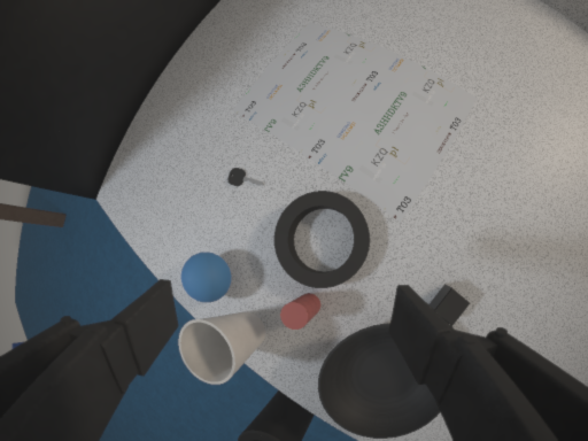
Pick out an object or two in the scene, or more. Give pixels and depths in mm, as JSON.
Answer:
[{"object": "cylinder", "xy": [300, 311], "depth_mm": 250}, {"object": "cup", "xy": [214, 349], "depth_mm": 288}, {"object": "block", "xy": [449, 304], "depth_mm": 228}, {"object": "key", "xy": [240, 177], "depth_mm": 354}, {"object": "ball", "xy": [206, 277], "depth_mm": 289}, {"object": "bowl", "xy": [373, 387], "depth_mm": 266}]

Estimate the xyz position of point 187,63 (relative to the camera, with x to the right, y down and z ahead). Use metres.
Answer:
(-0.217, -0.321, 0.434)

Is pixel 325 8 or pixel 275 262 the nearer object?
pixel 275 262

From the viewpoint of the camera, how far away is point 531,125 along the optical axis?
0.234 meters

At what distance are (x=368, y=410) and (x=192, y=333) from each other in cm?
23.5

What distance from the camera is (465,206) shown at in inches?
10.29

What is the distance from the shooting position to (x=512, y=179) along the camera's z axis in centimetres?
24.2

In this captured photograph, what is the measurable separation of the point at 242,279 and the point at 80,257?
2.365 m

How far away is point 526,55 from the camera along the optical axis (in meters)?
0.234

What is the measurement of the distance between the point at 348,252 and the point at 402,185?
0.336ft

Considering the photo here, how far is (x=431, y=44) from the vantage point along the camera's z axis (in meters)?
0.289

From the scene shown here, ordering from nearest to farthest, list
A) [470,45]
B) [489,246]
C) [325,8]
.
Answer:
[489,246]
[470,45]
[325,8]

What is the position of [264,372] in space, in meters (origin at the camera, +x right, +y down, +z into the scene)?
(-0.040, 0.210, 0.316)

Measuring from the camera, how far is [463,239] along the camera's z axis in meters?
0.259

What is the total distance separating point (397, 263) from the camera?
281 mm

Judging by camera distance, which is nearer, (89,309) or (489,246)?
(489,246)

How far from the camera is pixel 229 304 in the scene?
0.343 metres

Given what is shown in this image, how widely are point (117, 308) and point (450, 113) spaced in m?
2.121
